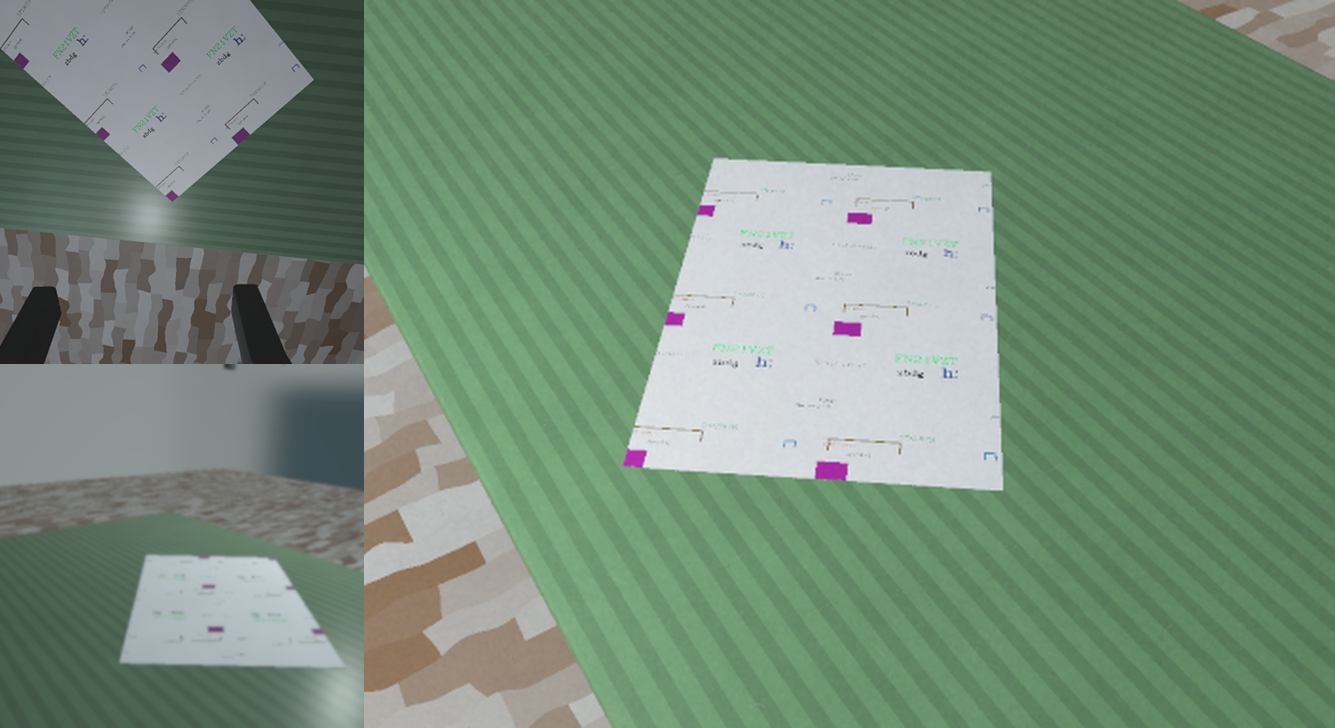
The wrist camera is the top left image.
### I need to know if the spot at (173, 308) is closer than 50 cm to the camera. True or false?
false

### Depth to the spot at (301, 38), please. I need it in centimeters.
approximately 35.2 cm

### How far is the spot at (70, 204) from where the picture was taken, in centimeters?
approximately 42.8 cm

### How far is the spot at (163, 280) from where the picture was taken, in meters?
approximately 1.253 m

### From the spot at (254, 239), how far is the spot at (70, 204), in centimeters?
approximately 24.3 cm

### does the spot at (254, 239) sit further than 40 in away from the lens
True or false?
false

